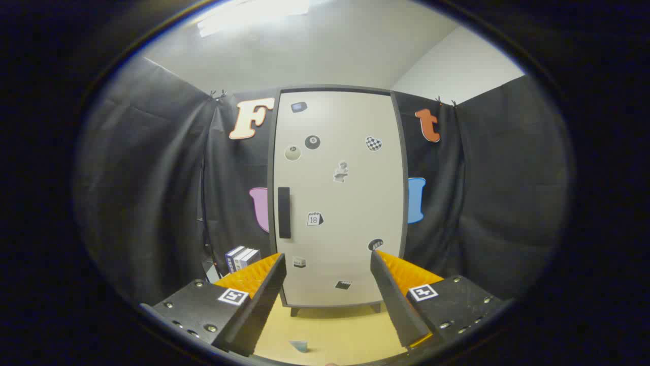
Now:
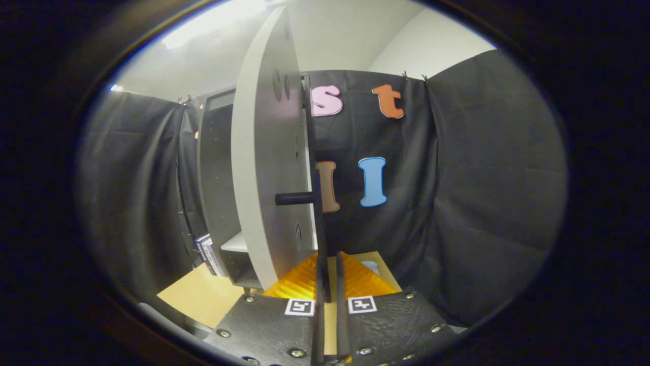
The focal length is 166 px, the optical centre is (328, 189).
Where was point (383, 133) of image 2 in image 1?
[423, 155]
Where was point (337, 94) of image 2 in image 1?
hidden
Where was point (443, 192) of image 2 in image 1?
[468, 210]
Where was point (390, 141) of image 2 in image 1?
[428, 163]
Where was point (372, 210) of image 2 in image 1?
[411, 226]
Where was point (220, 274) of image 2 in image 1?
hidden
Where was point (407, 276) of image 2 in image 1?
hidden
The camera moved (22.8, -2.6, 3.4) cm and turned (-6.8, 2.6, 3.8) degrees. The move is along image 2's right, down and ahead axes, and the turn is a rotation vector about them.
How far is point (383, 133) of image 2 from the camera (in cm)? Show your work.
In image 1: (423, 155)
Lens distortion: too large to triangulate
Depth ≈ 86.4 cm
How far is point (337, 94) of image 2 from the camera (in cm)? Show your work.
In image 1: hidden, so can't triangulate
Depth ≈ 79.5 cm
